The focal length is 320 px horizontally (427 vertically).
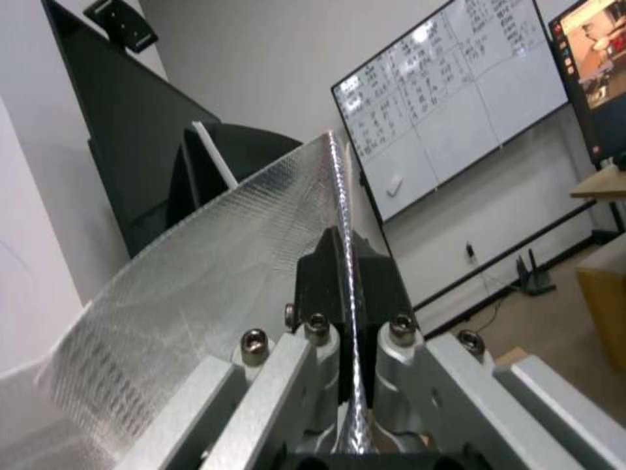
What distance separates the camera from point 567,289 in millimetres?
2251

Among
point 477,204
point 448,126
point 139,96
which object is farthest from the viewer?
point 477,204

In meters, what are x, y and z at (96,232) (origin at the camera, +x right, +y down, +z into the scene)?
(-0.612, -0.010, 0.880)

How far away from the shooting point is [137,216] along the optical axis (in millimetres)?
763

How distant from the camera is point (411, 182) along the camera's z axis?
2370 millimetres

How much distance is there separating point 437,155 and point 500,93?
539 millimetres

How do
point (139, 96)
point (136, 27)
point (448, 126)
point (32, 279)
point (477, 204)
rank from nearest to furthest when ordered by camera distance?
point (32, 279)
point (139, 96)
point (136, 27)
point (448, 126)
point (477, 204)

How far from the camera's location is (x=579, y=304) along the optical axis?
2.039 meters

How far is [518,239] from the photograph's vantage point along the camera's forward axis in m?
2.657

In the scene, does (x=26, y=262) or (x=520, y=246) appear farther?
(x=520, y=246)

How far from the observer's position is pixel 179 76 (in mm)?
2847

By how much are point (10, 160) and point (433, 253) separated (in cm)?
265.1

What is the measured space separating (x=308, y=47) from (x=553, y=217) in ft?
7.610

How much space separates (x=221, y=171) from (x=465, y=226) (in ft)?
7.291

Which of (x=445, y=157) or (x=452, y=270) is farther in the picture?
(x=452, y=270)

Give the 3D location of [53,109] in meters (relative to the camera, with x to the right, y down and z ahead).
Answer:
(-0.762, -0.278, 0.912)

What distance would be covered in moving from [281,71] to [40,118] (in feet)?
6.889

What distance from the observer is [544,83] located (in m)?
2.237

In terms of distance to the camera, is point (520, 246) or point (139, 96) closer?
point (139, 96)

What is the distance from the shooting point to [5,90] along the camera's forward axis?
789 millimetres

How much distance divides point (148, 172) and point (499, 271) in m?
2.735

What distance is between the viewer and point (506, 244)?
2.667 metres

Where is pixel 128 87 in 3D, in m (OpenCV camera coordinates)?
(-0.548, -0.329, 0.920)
